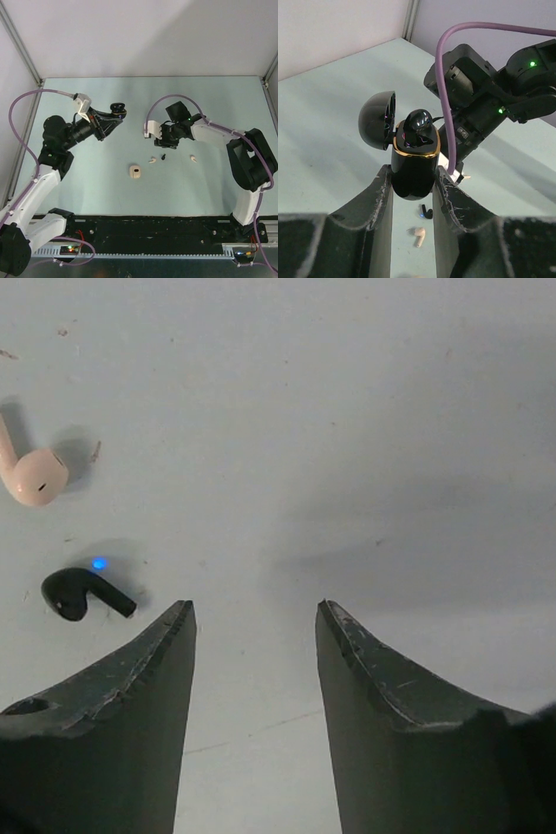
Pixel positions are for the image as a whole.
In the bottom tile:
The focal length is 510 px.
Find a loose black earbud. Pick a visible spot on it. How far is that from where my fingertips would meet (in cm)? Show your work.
Where the fingertips would meet: at (255, 611), depth ~ 14.9 cm
Loose black earbud: at (74, 592), depth ~ 17.0 cm
Ahead = object depth - fingertip depth = 17.0 - 14.9 = 2.1 cm
Right of the fingertips ~ -6.1 cm
Down from the fingertips ~ -0.4 cm
Total distance = sqrt(ahead**2 + right**2 + down**2) = sqrt(2.1**2 + (-6.1)**2 + (-0.4)**2) = 6.5 cm
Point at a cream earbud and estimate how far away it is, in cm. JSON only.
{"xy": [26, 470], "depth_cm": 14.8}
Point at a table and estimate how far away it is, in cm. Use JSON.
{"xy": [460, 409], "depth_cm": 18.9}
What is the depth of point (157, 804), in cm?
9.2
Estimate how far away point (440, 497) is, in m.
0.197
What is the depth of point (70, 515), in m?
0.166
